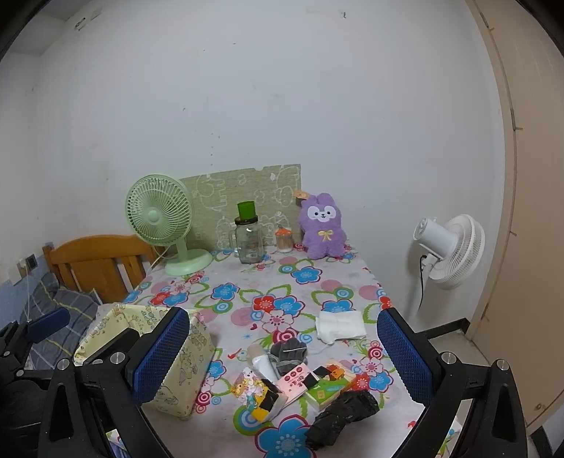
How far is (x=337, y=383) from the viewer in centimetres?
24.8

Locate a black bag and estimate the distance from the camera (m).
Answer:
(340,414), 0.192 m

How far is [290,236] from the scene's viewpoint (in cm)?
73.2

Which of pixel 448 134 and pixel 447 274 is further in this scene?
pixel 448 134

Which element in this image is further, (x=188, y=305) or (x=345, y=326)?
(x=188, y=305)

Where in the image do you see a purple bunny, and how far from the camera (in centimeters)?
[321, 226], 68.4 centimeters

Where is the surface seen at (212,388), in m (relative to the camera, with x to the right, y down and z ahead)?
(-0.110, 0.247, 0.276)

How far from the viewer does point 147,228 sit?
1.850ft

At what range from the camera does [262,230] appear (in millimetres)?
818

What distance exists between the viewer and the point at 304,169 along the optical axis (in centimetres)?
75.3

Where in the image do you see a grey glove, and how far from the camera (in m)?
(288, 354), 0.299 m

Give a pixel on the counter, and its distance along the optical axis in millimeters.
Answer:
(248, 293), 535 millimeters

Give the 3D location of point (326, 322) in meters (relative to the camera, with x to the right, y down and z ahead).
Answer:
(0.079, 0.165, 0.373)

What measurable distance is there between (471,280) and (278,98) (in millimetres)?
1313

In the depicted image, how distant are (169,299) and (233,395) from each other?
355mm

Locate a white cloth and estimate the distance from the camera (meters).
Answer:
(340, 325), 0.362 meters

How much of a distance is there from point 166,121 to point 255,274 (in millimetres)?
631

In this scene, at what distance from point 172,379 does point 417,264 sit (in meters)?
0.992

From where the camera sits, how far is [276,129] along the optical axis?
0.708 metres

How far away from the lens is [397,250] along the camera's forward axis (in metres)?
0.845

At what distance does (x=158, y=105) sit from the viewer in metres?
0.656
